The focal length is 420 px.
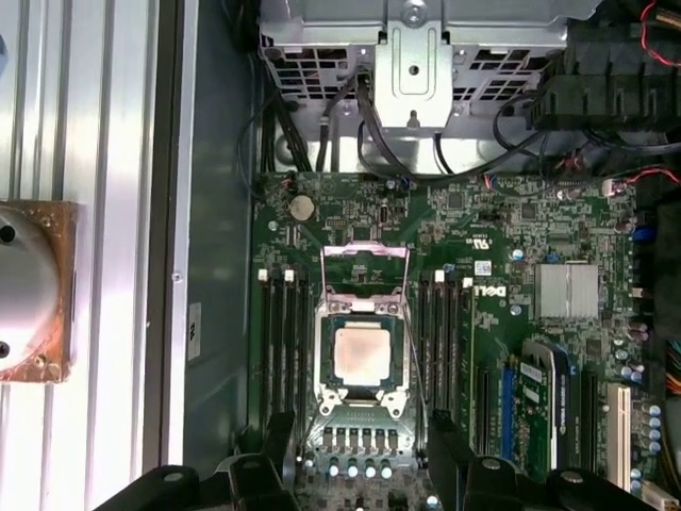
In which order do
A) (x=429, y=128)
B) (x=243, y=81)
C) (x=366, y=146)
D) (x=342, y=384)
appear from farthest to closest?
(x=366, y=146), (x=342, y=384), (x=243, y=81), (x=429, y=128)

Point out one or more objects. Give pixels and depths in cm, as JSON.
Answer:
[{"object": "socket", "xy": [321, 367], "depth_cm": 33.5}]

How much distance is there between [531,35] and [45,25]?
416 mm

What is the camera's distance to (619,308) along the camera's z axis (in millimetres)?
328

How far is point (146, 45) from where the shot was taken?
376mm

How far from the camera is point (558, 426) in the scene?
0.260 m

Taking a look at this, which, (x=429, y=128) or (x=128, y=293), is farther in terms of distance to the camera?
(x=128, y=293)

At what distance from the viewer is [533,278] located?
33.3 centimetres

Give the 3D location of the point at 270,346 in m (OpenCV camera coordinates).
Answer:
(-0.054, 0.069, 0.337)

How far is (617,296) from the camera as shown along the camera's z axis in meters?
0.329

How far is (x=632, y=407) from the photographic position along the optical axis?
0.323 meters

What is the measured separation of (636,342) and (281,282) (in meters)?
0.282

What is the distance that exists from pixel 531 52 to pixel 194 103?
0.213 meters

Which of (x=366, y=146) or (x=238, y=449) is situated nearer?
(x=238, y=449)

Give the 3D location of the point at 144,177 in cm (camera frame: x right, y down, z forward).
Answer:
(-17.1, -7.3, 37.1)

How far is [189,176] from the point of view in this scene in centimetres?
19.4

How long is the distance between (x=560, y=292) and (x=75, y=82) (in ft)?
1.486

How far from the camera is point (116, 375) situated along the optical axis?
1.201 feet
